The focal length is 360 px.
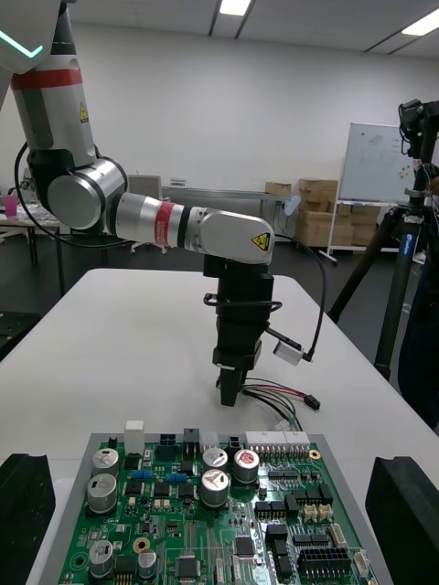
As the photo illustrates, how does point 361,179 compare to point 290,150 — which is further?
point 290,150

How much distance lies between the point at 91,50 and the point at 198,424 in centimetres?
571.6

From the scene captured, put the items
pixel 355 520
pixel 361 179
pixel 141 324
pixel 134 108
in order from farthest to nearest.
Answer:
pixel 134 108
pixel 361 179
pixel 141 324
pixel 355 520

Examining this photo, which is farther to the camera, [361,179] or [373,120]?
[373,120]

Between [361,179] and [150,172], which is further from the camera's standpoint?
[150,172]

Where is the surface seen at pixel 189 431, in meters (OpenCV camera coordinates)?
(-0.019, 0.108, 0.278)

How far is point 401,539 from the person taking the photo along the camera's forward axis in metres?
0.085

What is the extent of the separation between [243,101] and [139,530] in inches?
222.81

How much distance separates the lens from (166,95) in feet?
16.347

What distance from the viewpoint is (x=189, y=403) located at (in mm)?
563

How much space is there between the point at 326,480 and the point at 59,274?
259.4 cm

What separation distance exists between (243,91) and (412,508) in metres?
5.756

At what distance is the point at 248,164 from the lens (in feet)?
17.384

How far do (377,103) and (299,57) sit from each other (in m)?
1.326

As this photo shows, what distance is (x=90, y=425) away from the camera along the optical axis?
1.627 ft

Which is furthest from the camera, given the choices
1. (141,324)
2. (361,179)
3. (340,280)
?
(361,179)

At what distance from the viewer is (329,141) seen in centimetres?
528.8

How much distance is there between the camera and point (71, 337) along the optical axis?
753 millimetres

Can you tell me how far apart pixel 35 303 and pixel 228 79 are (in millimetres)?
4097

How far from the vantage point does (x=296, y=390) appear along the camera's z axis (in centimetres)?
62.6

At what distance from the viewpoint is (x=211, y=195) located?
531.3cm

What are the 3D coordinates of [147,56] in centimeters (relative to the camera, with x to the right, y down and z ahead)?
(-90.7, -323.3, 484.1)

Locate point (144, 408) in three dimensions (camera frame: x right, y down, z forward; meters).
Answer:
(-0.106, 0.173, 0.542)
